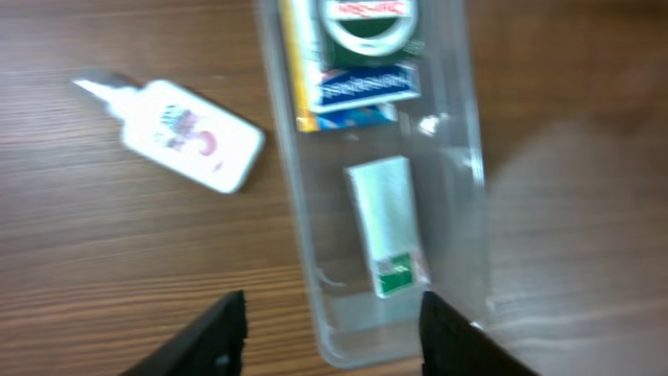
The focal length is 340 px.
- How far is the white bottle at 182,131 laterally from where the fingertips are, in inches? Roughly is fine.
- I need to move sideways to line up with the white bottle at 182,131, and the move is 5in to the left.
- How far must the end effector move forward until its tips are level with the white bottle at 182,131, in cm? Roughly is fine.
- Along the tool axis, the white bottle at 182,131 sits beyond the tool tip by 20cm.
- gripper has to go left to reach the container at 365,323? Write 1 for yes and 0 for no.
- 0
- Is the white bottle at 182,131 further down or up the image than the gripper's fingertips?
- The white bottle at 182,131 is further up in the image.
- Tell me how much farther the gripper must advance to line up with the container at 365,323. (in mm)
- In the gripper's forward direction, the gap from the tips to the container at 365,323 measures 173mm.
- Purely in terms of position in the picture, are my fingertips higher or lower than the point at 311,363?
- The fingertips are higher in the picture.
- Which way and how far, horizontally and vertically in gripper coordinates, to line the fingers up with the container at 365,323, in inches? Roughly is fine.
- In the gripper frame, pointing the fingers straight at the container at 365,323 calls for a shift of 1in to the right and 8in down.
